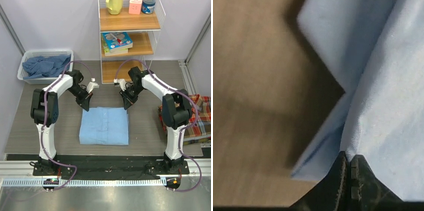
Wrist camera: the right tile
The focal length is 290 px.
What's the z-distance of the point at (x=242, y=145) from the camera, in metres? roughly 0.170 m
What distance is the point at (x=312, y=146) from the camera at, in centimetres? roughly 17.3 cm
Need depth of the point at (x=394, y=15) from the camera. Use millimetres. roughly 145 mm
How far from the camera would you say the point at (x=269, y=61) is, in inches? roughly 6.3 in
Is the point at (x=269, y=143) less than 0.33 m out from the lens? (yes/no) yes
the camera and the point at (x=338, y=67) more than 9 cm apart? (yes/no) yes
